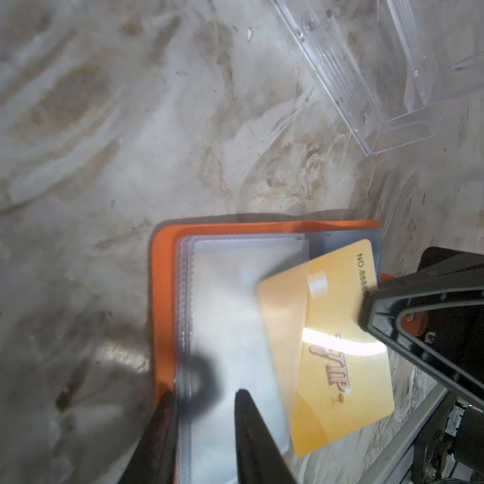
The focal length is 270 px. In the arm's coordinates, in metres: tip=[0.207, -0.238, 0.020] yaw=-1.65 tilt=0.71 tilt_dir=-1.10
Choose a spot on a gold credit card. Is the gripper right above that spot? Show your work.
Gold credit card: pixel (341, 399)
Going straight down, the gripper lands at: (197, 407)
Error right in the image ≈ 0.069 m
Error up in the image ≈ -0.016 m (measured parallel to the ground, though from here the point appears above the landing spot)
Image right, in the arm's axes = (cos(yaw), sin(yaw)) = (cos(-1.65), sin(-1.65)) = (-0.079, -0.997)
Image up, in the arm's axes = (-sin(yaw), cos(yaw)) = (0.997, -0.079)
Move = error right · image right + error up · image up = 0.069 · (-0.079, -0.997) + (-0.016) · (0.997, -0.079) = (-0.021, -0.068) m
Target = tip + move = (0.207, -0.238) + (-0.021, -0.068) = (0.186, -0.306) m
Distance to move = √((-0.021)² + (-0.068)²) = 0.071 m
Lined up (within 0.02 m)? 0.071 ≥ 0.02, so no
